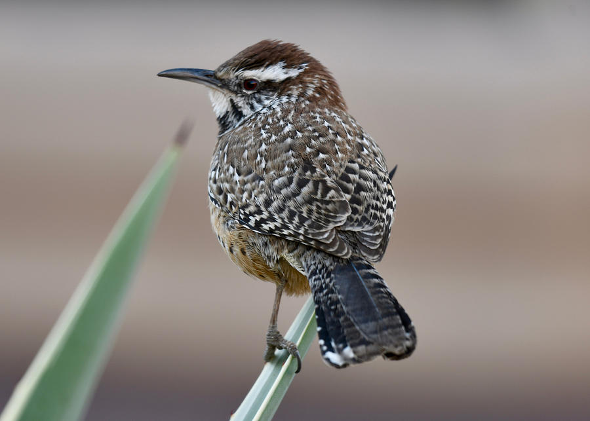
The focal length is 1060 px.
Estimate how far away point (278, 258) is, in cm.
32.9
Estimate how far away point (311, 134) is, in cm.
33.6
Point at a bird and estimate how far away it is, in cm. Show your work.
Pixel: (302, 199)
Endpoints: (244, 50), (368, 359)
Apparent span = sqrt((368 - 244)**2 + (359 - 50)**2) = 333 px
Actual span ~ 10.3 cm
Depth = focal length * actual span / apparent span = 1060 * 10.3 / 333 = 32.8 cm
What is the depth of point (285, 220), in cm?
31.4
